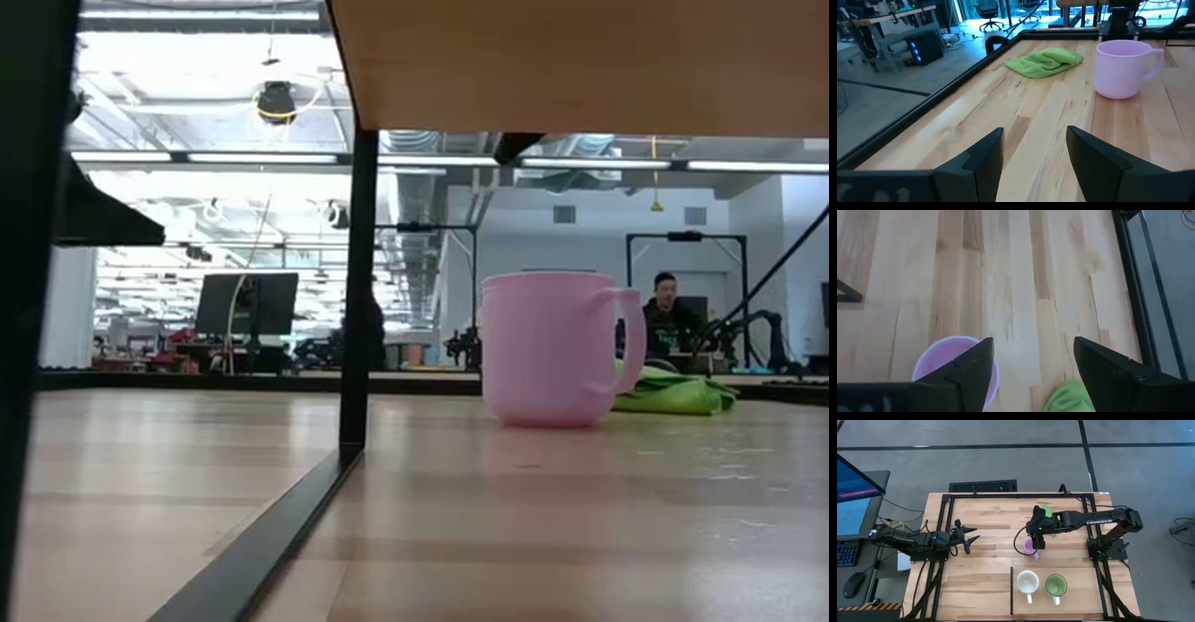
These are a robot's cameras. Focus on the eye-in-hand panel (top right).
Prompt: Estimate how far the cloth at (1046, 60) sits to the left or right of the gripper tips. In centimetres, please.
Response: right by 5.7

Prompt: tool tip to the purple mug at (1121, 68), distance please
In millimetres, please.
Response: 258

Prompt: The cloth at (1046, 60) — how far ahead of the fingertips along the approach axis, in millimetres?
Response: 357

